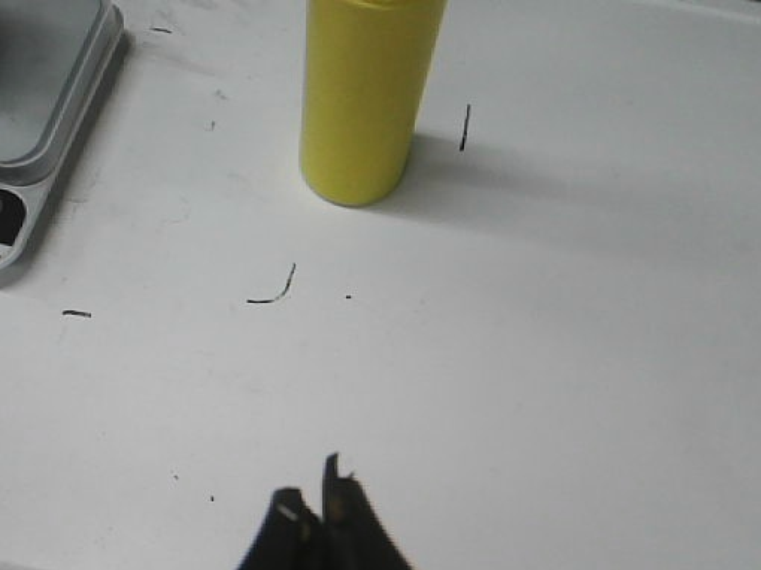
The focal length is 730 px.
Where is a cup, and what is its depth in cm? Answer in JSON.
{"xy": [367, 45], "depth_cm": 33.9}
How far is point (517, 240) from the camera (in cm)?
43.1
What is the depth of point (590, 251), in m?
0.430
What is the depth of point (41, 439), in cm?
36.5
